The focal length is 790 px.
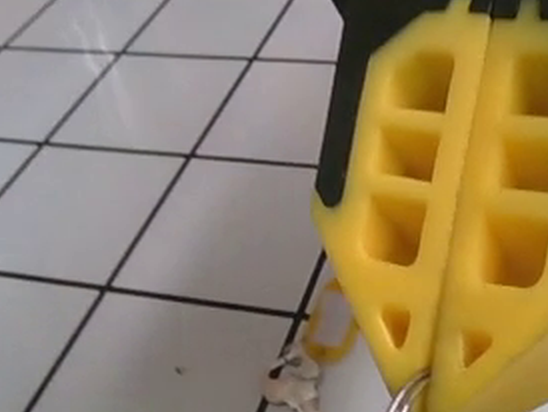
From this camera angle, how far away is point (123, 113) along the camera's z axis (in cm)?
50.8

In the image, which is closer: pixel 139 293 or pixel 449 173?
pixel 449 173

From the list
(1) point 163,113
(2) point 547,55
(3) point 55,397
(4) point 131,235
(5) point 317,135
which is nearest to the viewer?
(2) point 547,55

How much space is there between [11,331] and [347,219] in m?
0.300

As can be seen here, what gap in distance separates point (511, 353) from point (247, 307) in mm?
264

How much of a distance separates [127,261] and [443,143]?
30.8 centimetres

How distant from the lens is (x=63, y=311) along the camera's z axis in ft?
1.282

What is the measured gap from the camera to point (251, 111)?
0.484 m

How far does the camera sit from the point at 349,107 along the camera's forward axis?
12.8 cm

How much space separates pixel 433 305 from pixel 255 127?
14.22 inches

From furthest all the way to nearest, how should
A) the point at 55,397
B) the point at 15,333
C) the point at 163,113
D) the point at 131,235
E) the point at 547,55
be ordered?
the point at 163,113, the point at 131,235, the point at 15,333, the point at 55,397, the point at 547,55

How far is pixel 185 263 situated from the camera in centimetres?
39.8

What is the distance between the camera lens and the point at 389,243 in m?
0.128

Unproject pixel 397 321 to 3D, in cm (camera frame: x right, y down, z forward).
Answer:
(1.9, 1.8, 12.0)

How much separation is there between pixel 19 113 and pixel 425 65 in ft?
1.472

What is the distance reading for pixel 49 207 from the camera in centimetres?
45.2

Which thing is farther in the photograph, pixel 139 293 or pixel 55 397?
pixel 139 293

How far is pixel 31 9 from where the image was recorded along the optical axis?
642 mm

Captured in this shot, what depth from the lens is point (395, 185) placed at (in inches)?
4.81

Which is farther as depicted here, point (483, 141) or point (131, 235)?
point (131, 235)

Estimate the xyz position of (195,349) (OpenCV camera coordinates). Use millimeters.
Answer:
(-34, 63, 357)

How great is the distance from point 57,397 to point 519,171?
28.4cm

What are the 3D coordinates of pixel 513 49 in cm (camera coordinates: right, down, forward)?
(3.6, -2.4, 11.5)
